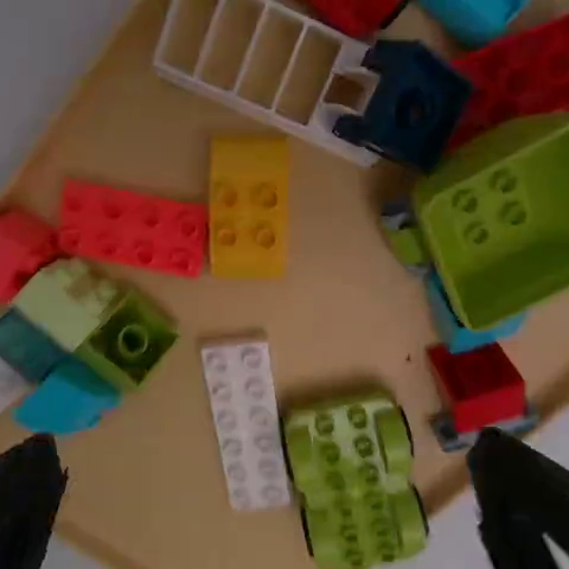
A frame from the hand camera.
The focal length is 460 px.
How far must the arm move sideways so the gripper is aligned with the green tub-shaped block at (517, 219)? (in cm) right: 10 centimeters
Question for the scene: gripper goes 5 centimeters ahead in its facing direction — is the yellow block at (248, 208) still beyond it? yes
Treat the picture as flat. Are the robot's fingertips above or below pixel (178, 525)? above
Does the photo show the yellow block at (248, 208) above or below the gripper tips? above
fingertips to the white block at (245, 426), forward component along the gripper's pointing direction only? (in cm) 11 centimeters
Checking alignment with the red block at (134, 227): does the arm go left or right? left
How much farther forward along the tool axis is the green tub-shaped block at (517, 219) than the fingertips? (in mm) 100 millimeters
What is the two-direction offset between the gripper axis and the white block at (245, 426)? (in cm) left: 1 centimeter and down: 9 centimeters
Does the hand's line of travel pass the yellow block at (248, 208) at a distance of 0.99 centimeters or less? no
